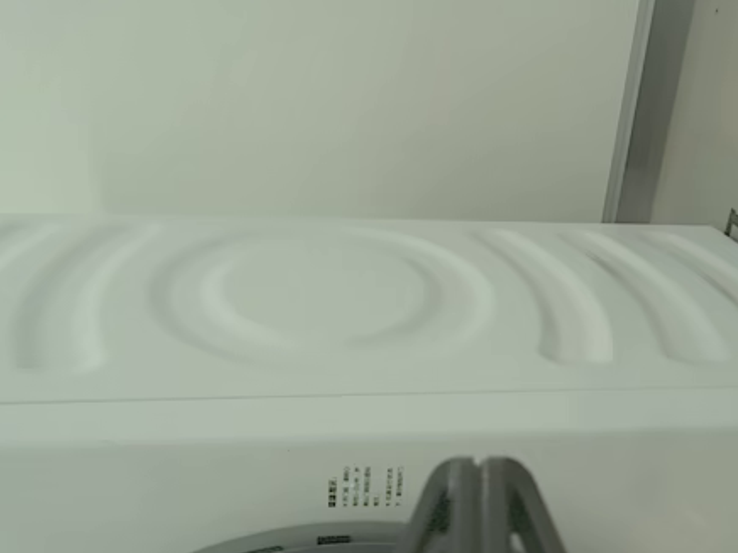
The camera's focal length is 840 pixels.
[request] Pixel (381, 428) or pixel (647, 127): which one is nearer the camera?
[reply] pixel (381, 428)
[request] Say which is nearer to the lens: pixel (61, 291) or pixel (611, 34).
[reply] pixel (61, 291)
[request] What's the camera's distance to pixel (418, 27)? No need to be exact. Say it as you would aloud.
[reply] thirty-seven inches
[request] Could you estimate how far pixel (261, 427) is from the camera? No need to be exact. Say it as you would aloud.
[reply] nineteen inches
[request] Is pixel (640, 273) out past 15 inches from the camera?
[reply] yes
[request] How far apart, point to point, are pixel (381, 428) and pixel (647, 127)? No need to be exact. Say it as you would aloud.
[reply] twenty-nine inches
